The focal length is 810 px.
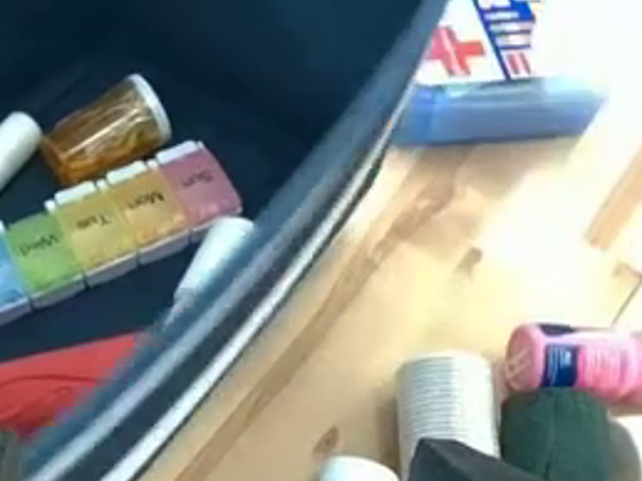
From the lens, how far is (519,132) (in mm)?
546

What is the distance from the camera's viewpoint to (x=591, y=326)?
0.481 meters

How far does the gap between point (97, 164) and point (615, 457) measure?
303 millimetres

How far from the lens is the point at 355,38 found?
16.58 inches

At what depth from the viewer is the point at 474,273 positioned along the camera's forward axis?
0.490 metres

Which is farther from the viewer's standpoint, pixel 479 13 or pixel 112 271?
pixel 479 13

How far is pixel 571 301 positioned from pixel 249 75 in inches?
8.74

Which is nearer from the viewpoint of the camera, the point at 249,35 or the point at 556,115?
the point at 249,35

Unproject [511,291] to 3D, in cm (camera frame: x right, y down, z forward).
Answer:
(10.4, 3.0, 48.7)

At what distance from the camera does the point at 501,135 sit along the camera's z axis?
543mm

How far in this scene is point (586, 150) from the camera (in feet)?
1.827

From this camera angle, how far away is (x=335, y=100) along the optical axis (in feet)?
1.487

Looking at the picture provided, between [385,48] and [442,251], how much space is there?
135mm

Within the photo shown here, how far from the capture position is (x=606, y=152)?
0.557 meters

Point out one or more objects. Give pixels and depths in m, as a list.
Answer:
- rainbow pill organizer (35, 264): 0.411 m
- red tube (48, 390): 0.364 m

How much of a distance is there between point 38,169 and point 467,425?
0.909 ft

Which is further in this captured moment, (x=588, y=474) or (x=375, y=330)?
(x=375, y=330)

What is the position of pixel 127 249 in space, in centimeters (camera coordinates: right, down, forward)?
(-10.5, 0.4, 42.8)
